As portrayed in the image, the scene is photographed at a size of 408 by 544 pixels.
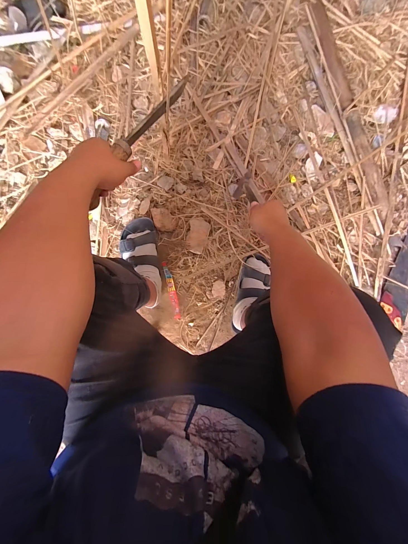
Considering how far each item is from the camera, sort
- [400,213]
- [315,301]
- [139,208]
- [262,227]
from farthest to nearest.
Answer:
[400,213] → [139,208] → [262,227] → [315,301]

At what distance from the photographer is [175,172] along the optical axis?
2.198 feet

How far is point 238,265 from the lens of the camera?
2.406ft

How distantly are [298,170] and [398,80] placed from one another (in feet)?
1.365

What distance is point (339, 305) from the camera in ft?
0.818

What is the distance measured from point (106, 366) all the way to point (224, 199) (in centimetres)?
55.3

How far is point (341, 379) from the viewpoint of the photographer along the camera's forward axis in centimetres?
21.4

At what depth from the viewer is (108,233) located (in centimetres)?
66.4

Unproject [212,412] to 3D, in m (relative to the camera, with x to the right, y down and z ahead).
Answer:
(0.011, 0.184, 0.293)

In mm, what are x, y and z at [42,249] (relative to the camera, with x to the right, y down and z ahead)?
(-157, -22, 217)

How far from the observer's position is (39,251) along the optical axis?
8.46 inches

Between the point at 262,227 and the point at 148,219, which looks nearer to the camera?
the point at 262,227

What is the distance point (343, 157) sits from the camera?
0.721 metres

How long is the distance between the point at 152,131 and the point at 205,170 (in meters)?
0.188

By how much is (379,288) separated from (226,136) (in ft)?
2.352

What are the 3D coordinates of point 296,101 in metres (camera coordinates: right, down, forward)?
(0.283, -0.520, 0.680)

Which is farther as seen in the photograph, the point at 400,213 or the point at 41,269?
the point at 400,213

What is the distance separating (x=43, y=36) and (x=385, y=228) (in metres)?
1.146

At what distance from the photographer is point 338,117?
2.222 feet

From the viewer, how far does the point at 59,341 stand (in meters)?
0.212

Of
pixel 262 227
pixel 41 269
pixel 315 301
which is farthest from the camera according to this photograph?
pixel 262 227

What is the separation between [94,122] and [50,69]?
162 millimetres
